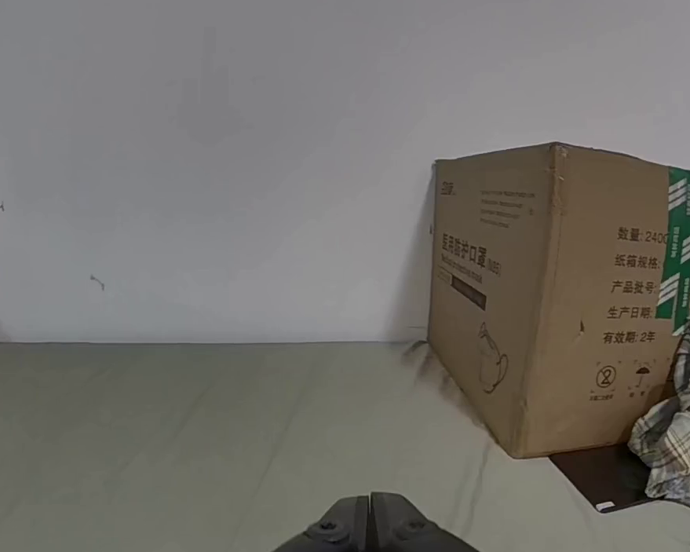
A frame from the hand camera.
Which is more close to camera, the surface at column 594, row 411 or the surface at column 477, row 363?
surface at column 594, row 411
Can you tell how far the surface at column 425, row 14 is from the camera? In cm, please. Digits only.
106.8
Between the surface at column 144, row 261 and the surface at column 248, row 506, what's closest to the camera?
surface at column 248, row 506
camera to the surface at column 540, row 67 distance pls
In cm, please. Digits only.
111.8
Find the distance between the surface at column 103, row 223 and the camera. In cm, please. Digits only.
110.6
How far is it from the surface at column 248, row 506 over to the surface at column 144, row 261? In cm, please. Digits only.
80.7
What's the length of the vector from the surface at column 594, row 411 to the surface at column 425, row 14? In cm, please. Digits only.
104.9
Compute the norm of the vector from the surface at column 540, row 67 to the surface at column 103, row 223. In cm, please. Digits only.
129.3
